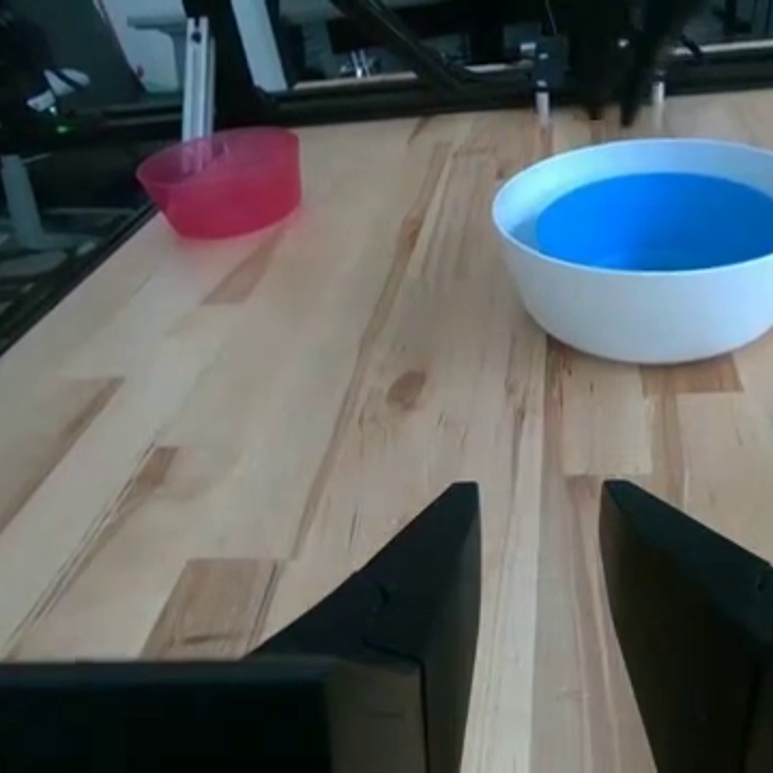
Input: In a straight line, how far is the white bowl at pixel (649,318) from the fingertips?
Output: Roughly 0.204 m.
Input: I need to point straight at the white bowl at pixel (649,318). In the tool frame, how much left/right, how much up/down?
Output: Right 0.062 m, then down 0.022 m.
